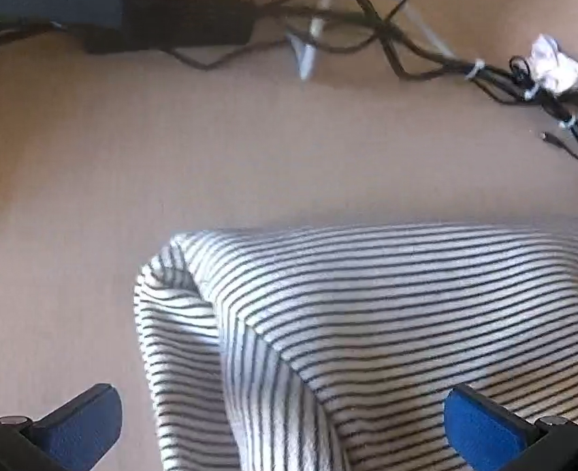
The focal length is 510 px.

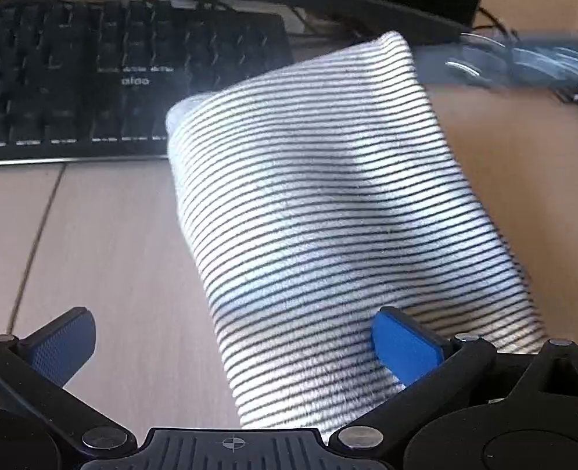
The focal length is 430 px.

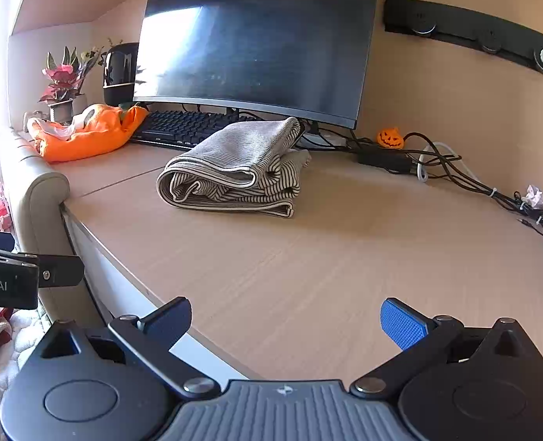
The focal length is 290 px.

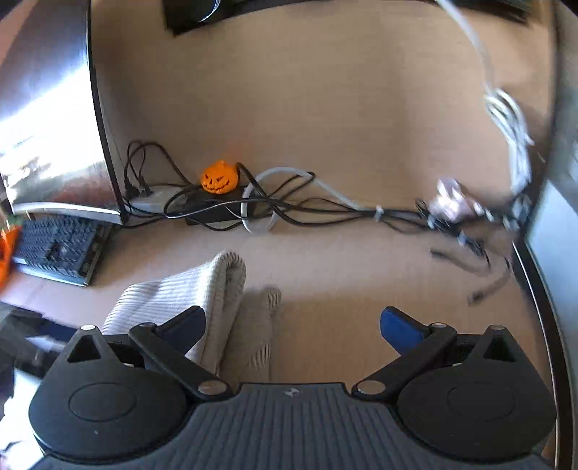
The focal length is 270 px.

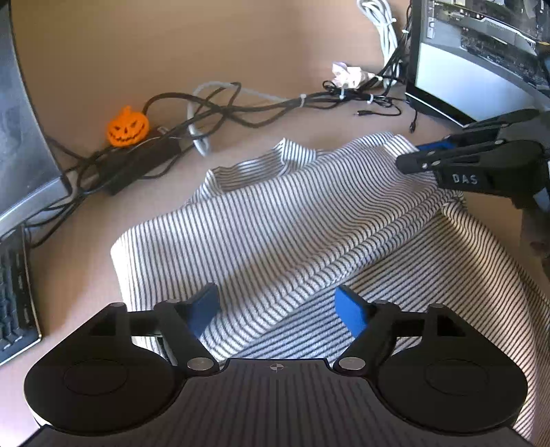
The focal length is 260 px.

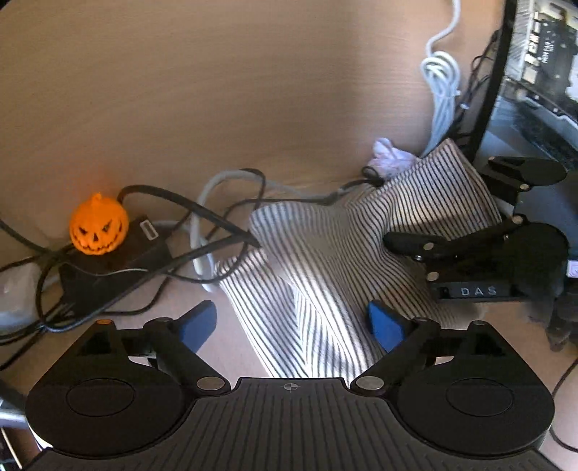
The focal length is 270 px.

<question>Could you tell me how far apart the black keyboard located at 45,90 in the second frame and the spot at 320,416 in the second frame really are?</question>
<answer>Just about 23.9 cm.</answer>
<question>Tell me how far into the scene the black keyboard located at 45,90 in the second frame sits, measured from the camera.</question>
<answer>Roughly 22.9 cm.</answer>
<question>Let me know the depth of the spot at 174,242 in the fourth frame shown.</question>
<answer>It's about 38.1 cm away.</answer>
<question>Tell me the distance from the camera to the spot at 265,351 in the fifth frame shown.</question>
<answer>Roughly 14.3 cm.</answer>
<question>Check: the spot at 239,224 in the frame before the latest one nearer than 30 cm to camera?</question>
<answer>yes</answer>
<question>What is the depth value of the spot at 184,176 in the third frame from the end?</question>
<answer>Somewhere near 45.6 cm.</answer>
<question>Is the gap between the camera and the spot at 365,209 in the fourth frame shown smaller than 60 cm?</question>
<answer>yes</answer>
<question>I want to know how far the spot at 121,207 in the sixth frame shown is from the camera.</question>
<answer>It's roughly 20.5 cm from the lens.</answer>
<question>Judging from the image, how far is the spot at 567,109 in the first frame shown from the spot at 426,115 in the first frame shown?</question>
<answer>I get 18.5 cm.</answer>
